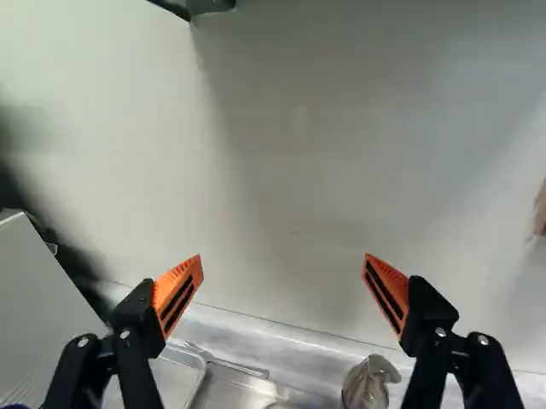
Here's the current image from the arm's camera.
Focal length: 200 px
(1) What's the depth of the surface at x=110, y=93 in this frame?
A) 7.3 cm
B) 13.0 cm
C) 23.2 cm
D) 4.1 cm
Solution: C)
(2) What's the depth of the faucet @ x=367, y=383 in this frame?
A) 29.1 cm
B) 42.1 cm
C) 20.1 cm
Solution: C)
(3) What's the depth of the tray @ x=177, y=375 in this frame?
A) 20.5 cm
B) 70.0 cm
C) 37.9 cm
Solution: C)
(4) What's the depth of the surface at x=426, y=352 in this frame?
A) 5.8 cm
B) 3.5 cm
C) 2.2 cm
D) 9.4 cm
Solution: D)
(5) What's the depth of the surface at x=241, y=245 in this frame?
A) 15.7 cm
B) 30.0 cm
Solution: B)
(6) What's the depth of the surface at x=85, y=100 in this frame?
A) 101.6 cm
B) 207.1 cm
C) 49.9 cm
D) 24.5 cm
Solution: D)
